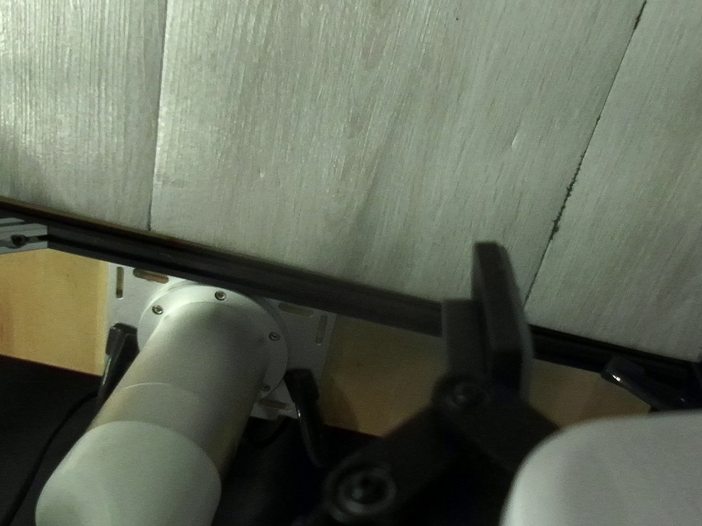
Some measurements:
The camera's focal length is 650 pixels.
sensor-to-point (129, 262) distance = 53.2 centimetres.
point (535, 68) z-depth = 43.8 centimetres.
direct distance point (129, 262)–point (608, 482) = 50.1 centimetres.
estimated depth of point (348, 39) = 44.7 centimetres.
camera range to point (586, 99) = 44.3 centimetres.
